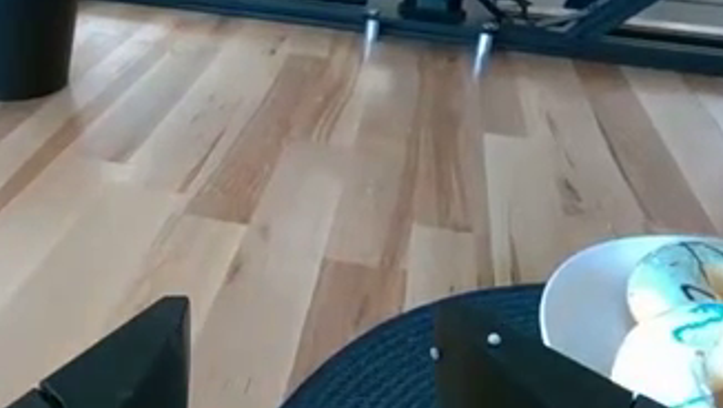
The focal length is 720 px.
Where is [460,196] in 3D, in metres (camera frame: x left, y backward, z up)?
(-0.059, -0.455, 0.005)

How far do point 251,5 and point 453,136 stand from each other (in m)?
0.316

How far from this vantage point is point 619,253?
1.235ft

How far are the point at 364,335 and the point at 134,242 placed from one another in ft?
0.441

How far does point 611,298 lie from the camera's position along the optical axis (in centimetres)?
35.3

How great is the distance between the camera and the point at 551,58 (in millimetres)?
717

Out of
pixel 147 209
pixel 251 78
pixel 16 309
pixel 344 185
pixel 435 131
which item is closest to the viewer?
pixel 16 309

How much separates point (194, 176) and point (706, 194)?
0.331m

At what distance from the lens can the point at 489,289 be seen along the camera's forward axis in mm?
370

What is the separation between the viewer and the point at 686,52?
71.8 cm

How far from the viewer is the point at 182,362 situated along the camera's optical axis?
0.294ft

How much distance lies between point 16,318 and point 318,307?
140mm

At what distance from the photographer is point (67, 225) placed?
14.77 inches

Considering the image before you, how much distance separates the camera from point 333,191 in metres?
0.442

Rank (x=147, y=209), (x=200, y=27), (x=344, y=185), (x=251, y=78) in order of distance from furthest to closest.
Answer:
1. (x=200, y=27)
2. (x=251, y=78)
3. (x=344, y=185)
4. (x=147, y=209)

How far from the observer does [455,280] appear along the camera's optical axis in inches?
14.91

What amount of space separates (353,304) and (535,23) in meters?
0.477

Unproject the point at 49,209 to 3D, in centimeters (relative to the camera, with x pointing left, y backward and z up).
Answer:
(17.6, -38.6, -0.3)

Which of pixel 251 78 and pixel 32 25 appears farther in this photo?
pixel 251 78

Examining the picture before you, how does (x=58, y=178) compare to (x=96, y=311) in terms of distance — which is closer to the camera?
(x=96, y=311)

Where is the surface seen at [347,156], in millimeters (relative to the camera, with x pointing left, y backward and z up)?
(11, -487, 32)

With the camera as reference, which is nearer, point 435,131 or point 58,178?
point 58,178

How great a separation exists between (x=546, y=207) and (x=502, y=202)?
0.087 ft
